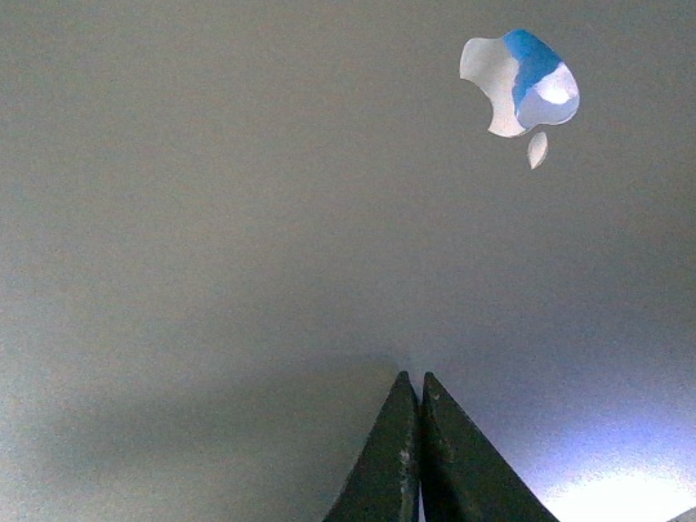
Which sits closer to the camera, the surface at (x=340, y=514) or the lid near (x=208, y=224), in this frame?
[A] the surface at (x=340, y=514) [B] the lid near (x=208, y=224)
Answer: [A] the surface at (x=340, y=514)
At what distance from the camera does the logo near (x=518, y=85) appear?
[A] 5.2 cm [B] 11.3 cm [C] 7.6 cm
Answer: [B] 11.3 cm
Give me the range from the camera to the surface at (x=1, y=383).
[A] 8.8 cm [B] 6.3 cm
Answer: [A] 8.8 cm
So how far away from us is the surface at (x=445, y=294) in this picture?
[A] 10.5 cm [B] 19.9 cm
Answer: [A] 10.5 cm
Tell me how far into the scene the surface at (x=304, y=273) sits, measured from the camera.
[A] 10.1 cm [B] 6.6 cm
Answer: [A] 10.1 cm
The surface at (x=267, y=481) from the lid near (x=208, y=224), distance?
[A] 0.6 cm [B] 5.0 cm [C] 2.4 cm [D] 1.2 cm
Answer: [B] 5.0 cm
